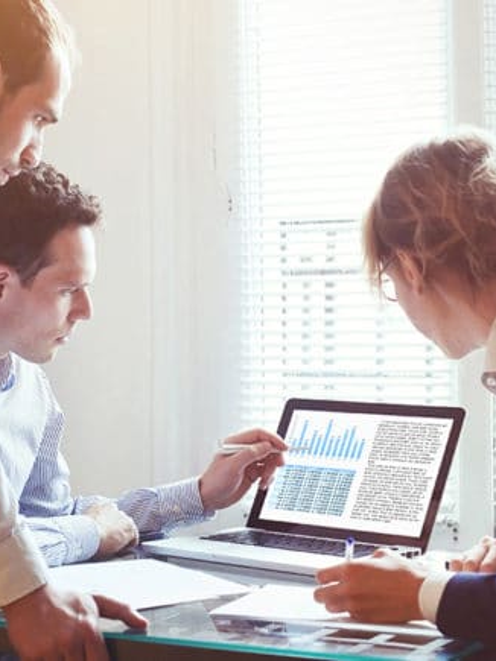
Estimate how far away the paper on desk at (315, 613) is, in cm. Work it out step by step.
Endpoints: (211, 610), (438, 630)
Real size ≈ 28.5 cm
Apparent size = √((438 - 211)² + (630 - 610)²) = 228 px
Focal length ≈ 1250 px
Depth = focal length × real size / apparent size = 1250 × 28.5 / 228 = 156.2 cm
